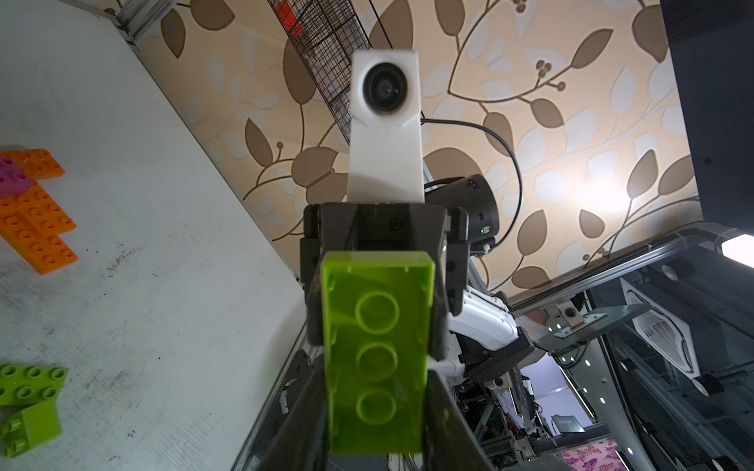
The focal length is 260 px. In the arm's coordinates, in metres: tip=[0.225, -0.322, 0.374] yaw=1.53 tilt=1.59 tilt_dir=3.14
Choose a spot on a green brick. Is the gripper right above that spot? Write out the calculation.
Green brick: at (378, 287)
Spot straight below the gripper: below the image
Error right in the image ≈ -0.034 m
Error up in the image ≈ -0.002 m
Image right, in the arm's axes = (cos(yaw), sin(yaw)) = (cos(1.53), sin(1.53)) = (0.041, 0.999)
Image up, in the arm's axes = (-sin(yaw), cos(yaw)) = (-0.999, 0.041)
Move = error right · image right + error up · image up = -0.034 · (0.041, 0.999) + (-0.002) · (-0.999, 0.041) = (0.001, -0.034) m
Target = tip + move = (0.225, -0.322) + (0.001, -0.034) = (0.226, -0.356) m
Distance to move = √(0.001² + (-0.034)²) = 0.034 m
Lined up (within 0.02 m)? 0.034 ≥ 0.02, so no
